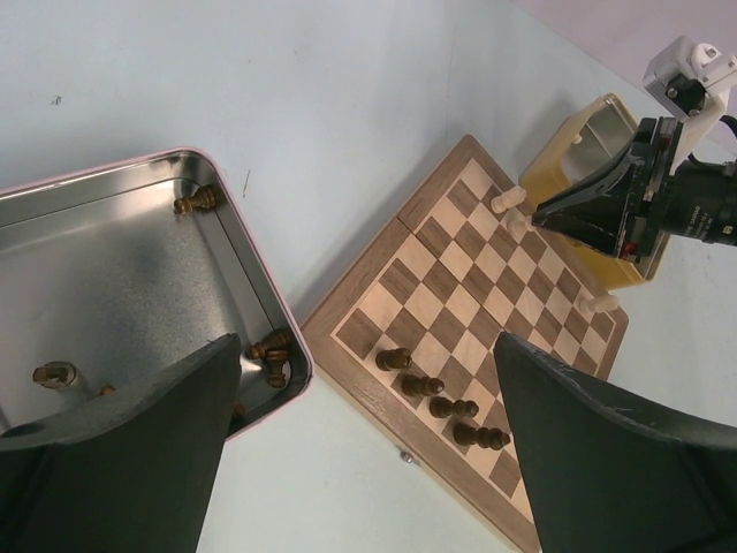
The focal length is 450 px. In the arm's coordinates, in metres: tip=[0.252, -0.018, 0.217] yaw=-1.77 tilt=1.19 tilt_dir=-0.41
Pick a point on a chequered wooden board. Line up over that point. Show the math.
Chequered wooden board: at (454, 281)
Where the gripper would land: (245, 368)
Error right in the picture ≈ 0.176 m
Error up in the picture ≈ 0.079 m
Picture right, in the arm's axes = (cos(yaw), sin(yaw)) = (cos(-1.77), sin(-1.77)) = (-0.198, -0.980)
Picture up, in the arm's axes = (-sin(yaw), cos(yaw)) = (0.980, -0.198)
Move = error right × picture right + error up × picture up = 0.176 × (-0.198, -0.980) + 0.079 × (0.980, -0.198) = (0.043, -0.188) m
New position = tip + move = (0.252, -0.018) + (0.043, -0.188) = (0.295, -0.206) m
Distance to move = √(0.043² + (-0.188)²) = 0.193 m
Lined up already (within 0.02 m)? 0.193 ≥ 0.02, so no
